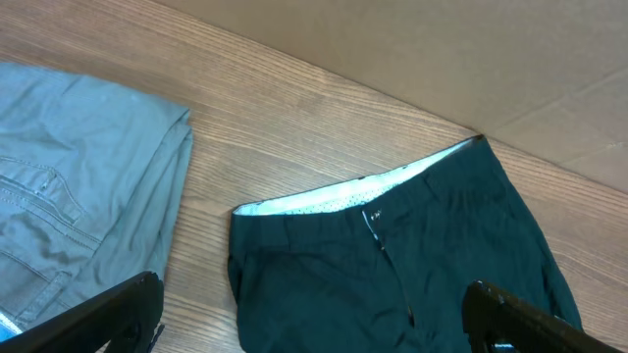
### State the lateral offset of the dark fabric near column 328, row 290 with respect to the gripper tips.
right by 0.017 meters

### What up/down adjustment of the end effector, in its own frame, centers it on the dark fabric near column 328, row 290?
down by 0.243 meters

